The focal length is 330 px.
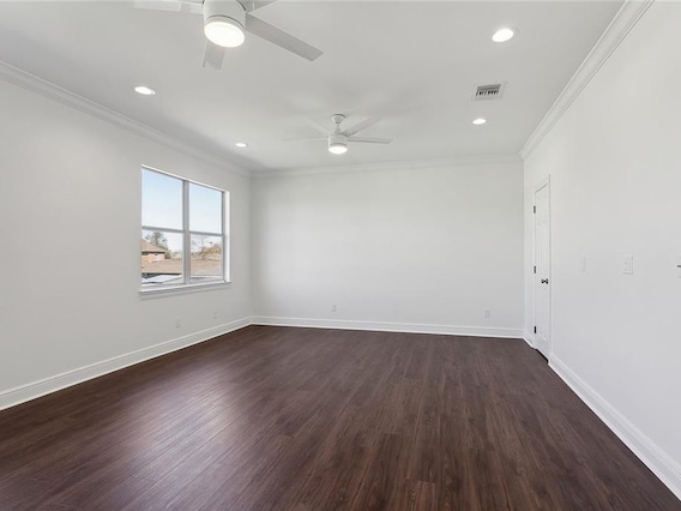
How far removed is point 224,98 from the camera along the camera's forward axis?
334cm

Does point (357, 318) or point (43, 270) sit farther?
point (357, 318)

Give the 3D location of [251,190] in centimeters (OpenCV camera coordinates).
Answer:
(-169, -124, 638)

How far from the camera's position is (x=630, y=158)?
2148 millimetres

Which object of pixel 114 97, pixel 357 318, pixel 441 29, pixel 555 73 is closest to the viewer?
pixel 441 29

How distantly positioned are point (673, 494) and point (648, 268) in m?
1.21

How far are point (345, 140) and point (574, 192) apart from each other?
2341 mm

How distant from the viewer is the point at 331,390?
3156 mm

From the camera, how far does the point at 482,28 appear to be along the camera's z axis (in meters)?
2.23

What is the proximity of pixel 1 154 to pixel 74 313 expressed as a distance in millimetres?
1526

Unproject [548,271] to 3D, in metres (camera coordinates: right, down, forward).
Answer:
(2.43, 0.19, 3.82)

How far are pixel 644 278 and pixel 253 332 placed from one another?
503 cm

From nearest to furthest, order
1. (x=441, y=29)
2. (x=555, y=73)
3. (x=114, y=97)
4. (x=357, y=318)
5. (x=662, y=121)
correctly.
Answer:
(x=662, y=121) < (x=441, y=29) < (x=555, y=73) < (x=114, y=97) < (x=357, y=318)

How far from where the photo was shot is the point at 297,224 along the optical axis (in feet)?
20.1

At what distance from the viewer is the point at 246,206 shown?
6.25 metres

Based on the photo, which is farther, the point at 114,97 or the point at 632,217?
the point at 114,97

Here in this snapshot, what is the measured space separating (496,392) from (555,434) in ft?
2.48

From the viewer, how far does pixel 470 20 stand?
216 centimetres

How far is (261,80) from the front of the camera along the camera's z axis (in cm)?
298

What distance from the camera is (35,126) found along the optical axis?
3090 millimetres

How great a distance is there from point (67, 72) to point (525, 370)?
528 centimetres

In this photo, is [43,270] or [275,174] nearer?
[43,270]

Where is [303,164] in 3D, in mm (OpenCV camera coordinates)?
(-628, -1566, 5787)
